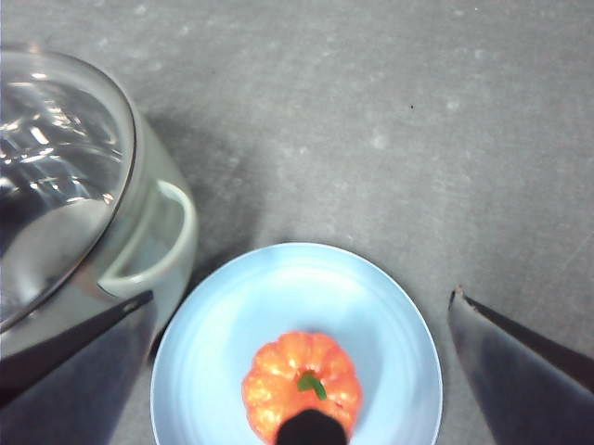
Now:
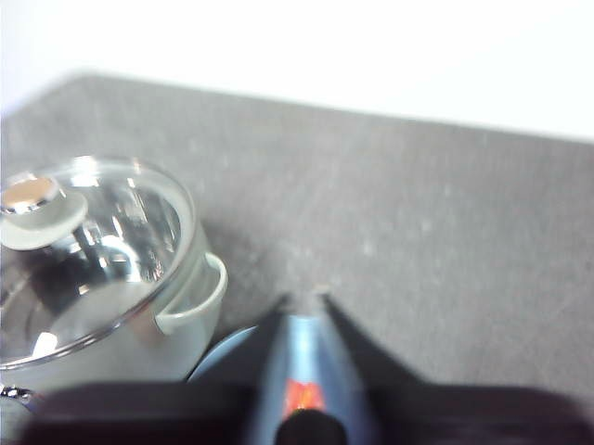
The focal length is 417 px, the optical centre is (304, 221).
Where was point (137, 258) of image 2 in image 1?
[79, 172]
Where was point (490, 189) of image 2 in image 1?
[533, 48]
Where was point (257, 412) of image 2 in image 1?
on the gripper
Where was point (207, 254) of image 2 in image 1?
[162, 183]
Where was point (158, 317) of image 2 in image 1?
[102, 282]
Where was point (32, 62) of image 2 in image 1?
out of view
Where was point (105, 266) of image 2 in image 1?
[38, 188]
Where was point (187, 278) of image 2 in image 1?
[138, 218]
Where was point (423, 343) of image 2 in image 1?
[452, 260]
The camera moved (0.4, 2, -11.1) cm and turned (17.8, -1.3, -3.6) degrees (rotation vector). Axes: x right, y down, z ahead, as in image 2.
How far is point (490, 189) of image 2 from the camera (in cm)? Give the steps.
Same point in image 1: (533, 48)
Lens distortion: small
Corrected for the turn = (533, 48) rotated by (-17.8, 1.3, 3.6) degrees = (535, 199)
Shift in x = 535 - 490 = 45 px
Pixels from centre = 535 - 304 = 231 px
Depth = (focal length * move right - pixels from centre * move ahead) / shift = (417 * 0.4 - 231 * (-11.1)) / 45 = (166.8 - (-2564.1)) / 45 = 2730.9 / 45 = 60.7 cm
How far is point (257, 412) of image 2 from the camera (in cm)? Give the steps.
Same point in image 1: it moves with the camera, so can't triangulate
Estimated depth ~ 6.9 cm
